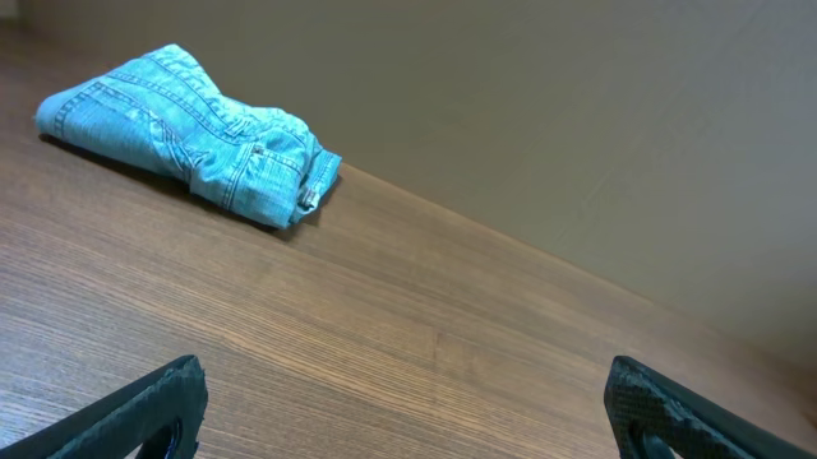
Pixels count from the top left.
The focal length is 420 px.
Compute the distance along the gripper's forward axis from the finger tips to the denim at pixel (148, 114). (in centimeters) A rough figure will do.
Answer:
Only counting the approach direction, the denim at pixel (148, 114) is forward of the fingertip plane by 32cm.
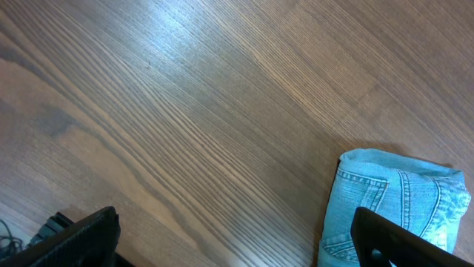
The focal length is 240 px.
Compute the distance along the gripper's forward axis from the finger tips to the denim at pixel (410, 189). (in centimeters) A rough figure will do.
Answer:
Only counting the approach direction, the denim at pixel (410, 189) is forward of the fingertip plane by 18cm.
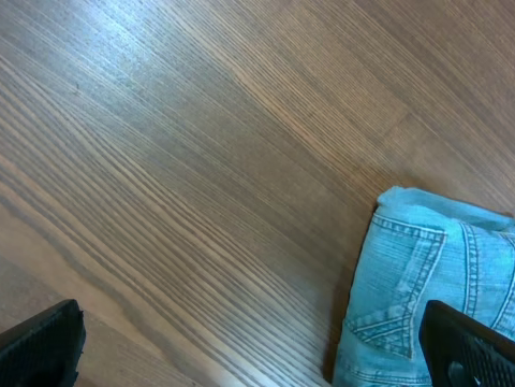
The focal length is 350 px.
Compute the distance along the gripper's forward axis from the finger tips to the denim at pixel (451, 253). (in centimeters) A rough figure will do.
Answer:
Only counting the approach direction, the denim at pixel (451, 253) is forward of the fingertip plane by 19cm.
